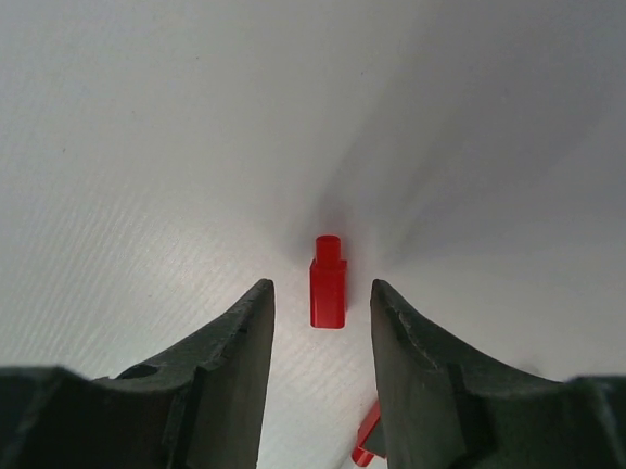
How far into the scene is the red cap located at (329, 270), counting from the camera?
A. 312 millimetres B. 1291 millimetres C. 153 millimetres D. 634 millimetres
C

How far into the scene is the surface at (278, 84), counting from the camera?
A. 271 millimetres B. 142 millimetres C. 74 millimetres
B

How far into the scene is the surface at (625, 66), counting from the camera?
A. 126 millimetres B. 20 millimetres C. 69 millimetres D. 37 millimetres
A

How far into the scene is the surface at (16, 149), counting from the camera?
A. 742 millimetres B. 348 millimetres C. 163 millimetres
C

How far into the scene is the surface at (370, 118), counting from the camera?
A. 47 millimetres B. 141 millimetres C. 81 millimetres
B

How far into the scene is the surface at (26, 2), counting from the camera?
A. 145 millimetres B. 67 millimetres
A

